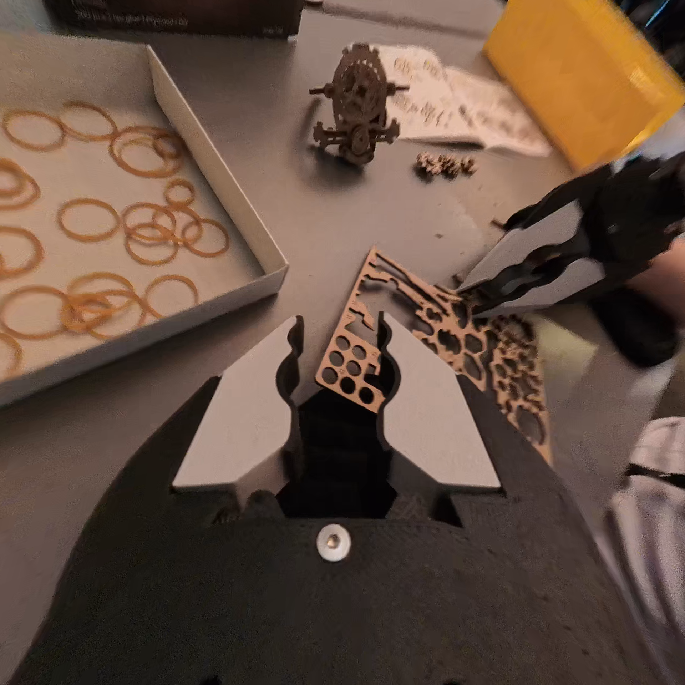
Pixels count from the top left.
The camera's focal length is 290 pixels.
**Question:** What's the depth of pixel (557, 139) in this frame, in centimetres? Number only.
**Answer:** 47.0

**Question:** the camera and pixel (335, 458) more than 8 cm apart? Answer yes or no.
**Answer:** Yes.

**Question:** Do you think pixel (529, 55) or pixel (305, 365) is closer to the camera?
**Answer:** pixel (305, 365)

**Question:** Check if pixel (304, 77) is closer to camera than pixel (7, 8). Answer yes or no.
**Answer:** No.

**Question:** Range to pixel (300, 9), in centimetres? Number only.
**Answer:** 27.4

**Question:** Tell me the distance between pixel (335, 458) and pixel (529, 55). Give it in centimetres. Number only.
**Answer:** 65.3

